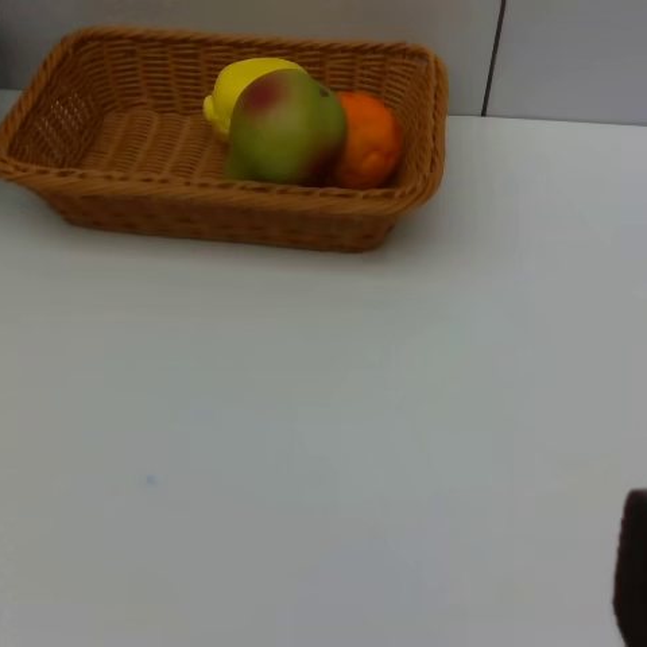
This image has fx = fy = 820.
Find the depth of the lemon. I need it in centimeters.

about 59.9 cm

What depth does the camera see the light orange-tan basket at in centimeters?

about 55.3 cm

